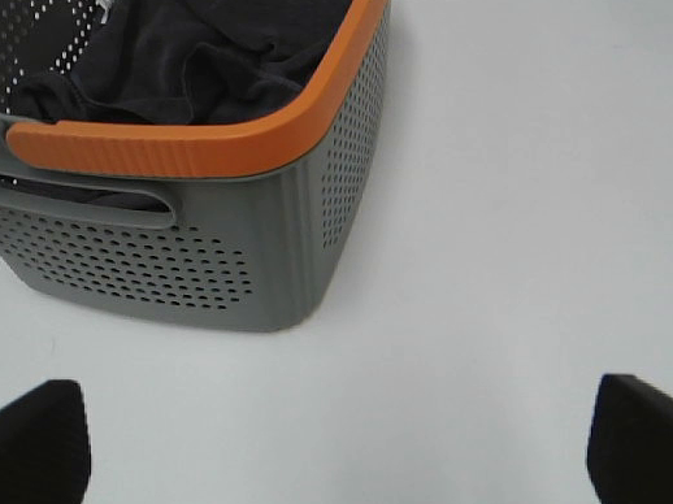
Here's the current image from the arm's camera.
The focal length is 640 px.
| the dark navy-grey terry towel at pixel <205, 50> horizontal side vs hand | left |
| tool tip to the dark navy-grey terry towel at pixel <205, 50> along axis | 385 millimeters |
